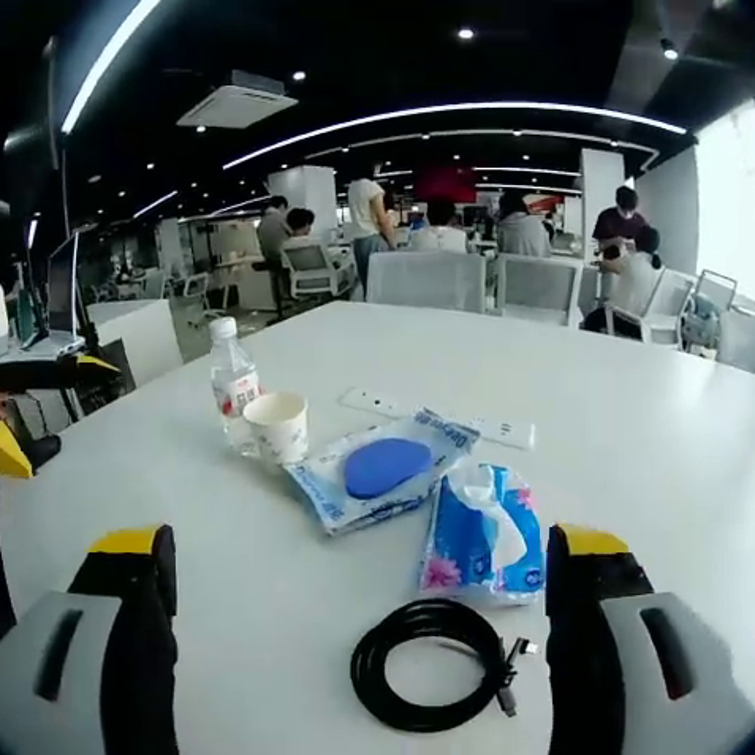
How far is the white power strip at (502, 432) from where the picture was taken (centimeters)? 42.6cm
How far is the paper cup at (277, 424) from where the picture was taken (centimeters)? 34.9cm
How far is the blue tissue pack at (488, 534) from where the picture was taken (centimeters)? 23.3cm
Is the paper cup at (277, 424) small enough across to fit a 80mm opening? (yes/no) yes
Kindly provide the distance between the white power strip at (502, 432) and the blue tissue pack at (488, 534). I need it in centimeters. 22.4cm
